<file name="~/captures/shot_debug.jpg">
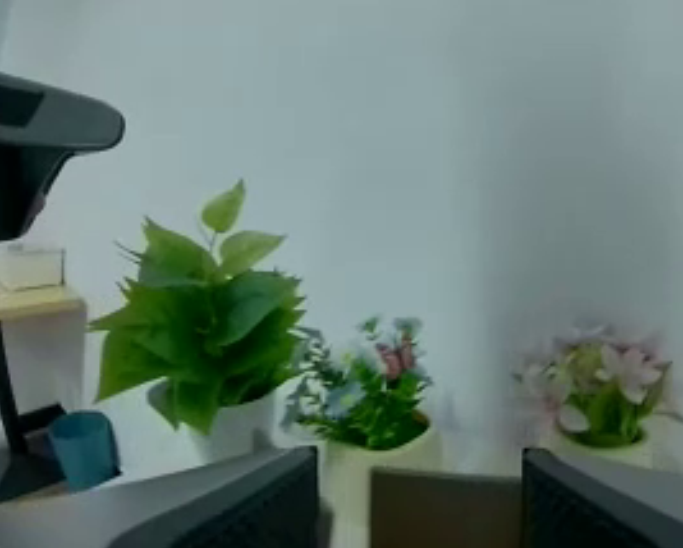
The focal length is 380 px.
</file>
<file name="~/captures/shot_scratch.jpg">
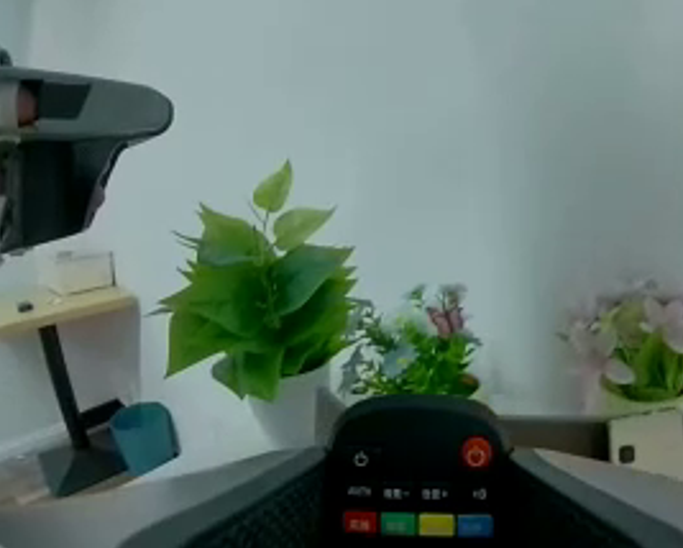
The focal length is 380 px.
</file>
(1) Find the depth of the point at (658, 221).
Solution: ~13.1 inches
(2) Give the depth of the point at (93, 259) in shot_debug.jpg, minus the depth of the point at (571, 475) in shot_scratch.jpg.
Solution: 44.5 inches
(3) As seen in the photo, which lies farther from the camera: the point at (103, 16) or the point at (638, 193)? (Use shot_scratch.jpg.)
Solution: the point at (103, 16)
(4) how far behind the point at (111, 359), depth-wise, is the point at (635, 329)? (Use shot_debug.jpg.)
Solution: ~3.5 inches
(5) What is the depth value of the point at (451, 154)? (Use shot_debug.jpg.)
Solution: ~18.3 inches
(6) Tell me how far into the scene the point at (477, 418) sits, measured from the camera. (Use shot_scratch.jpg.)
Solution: ~3.8 inches
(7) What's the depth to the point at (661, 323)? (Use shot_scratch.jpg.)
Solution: ~10.7 inches
